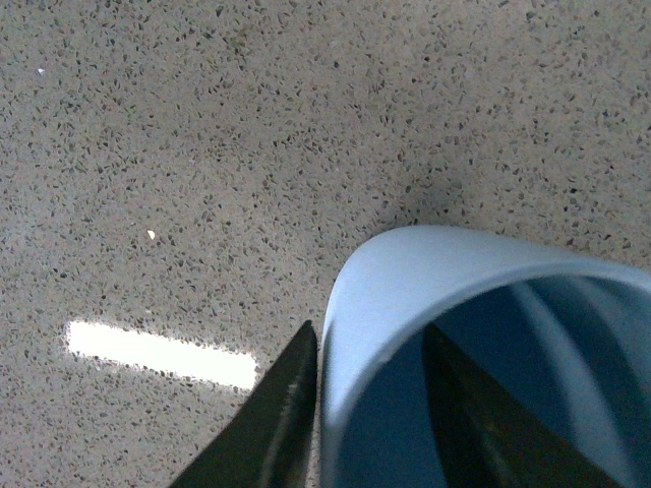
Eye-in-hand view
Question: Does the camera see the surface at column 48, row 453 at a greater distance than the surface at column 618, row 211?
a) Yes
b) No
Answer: a

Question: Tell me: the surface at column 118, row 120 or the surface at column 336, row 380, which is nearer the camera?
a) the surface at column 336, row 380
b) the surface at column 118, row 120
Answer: a

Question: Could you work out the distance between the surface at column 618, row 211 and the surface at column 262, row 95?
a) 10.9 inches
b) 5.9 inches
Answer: b

